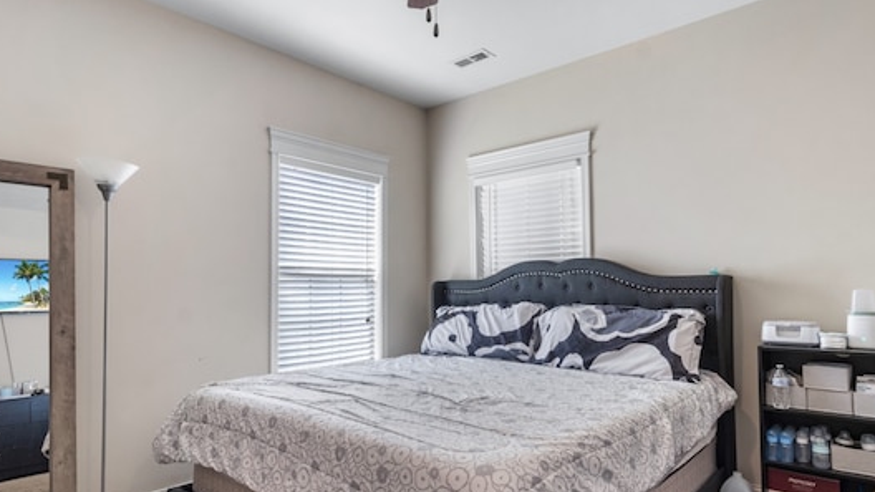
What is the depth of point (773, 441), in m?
2.598
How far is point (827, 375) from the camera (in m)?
2.453
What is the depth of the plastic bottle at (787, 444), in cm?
256.1
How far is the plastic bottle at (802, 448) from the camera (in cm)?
254.7
